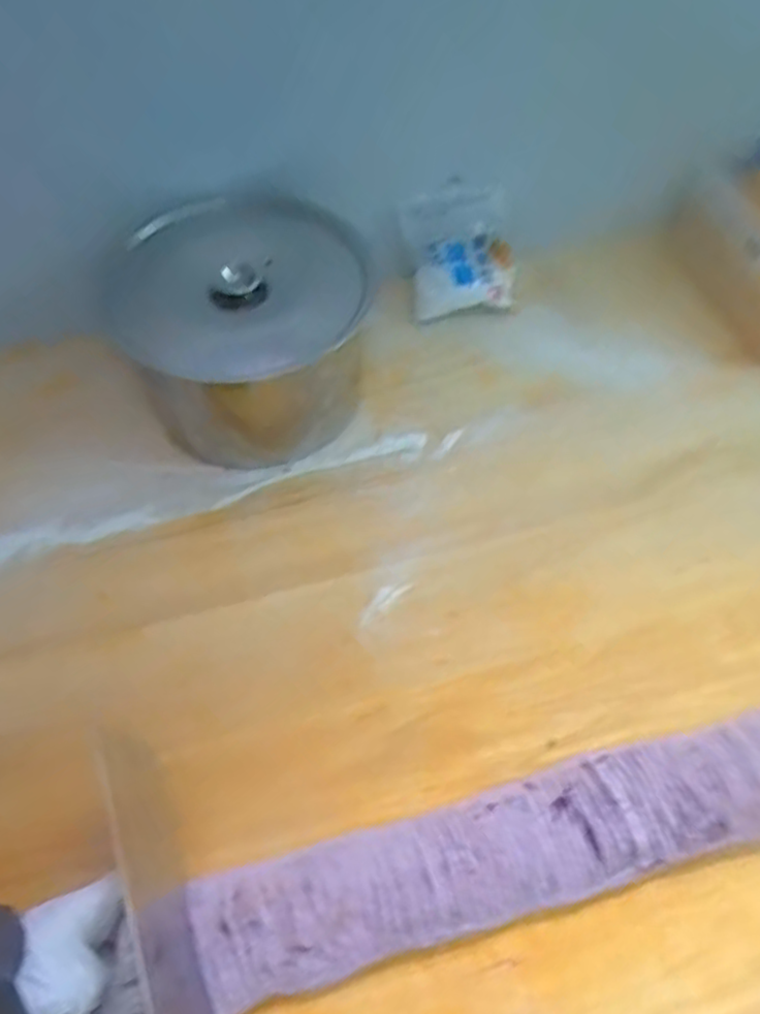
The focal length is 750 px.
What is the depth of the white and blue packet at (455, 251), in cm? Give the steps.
Opposite edges: (447, 184), (468, 310)
Actual size ≈ 12.9 cm
Size in the image = √((468 - 447)² + (310 - 184)²) = 128 px
Distance from the camera = focal length × actual size / size in the image = 750 × 12.9 / 128 = 75.6 cm
